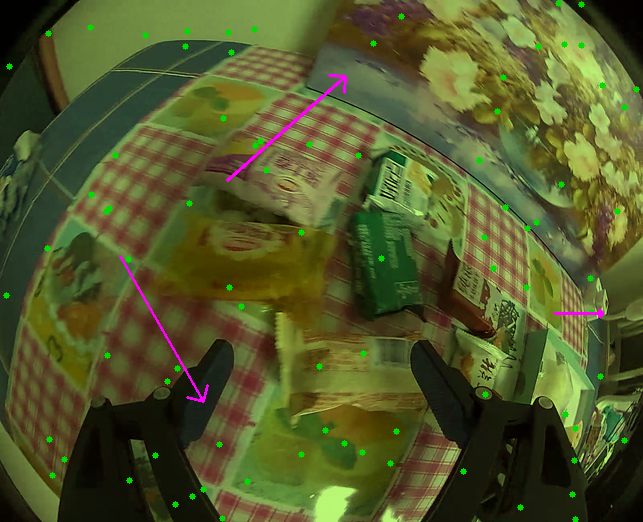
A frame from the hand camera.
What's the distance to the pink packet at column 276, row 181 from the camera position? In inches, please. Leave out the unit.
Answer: 6.2
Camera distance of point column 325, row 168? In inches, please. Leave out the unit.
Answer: 6.9
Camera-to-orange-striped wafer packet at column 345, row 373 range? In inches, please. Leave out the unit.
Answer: 4.7
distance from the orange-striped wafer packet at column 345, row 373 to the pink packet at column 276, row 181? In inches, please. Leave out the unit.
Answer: 5.0
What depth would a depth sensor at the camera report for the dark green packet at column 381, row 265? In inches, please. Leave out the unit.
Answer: 6.4
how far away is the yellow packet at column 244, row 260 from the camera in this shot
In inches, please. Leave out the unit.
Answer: 4.8
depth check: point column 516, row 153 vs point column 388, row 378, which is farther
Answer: point column 516, row 153
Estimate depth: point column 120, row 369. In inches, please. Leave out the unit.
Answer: 5.0
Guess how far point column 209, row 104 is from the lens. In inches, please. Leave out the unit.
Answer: 8.4
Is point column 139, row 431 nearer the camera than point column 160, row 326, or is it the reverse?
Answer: point column 139, row 431
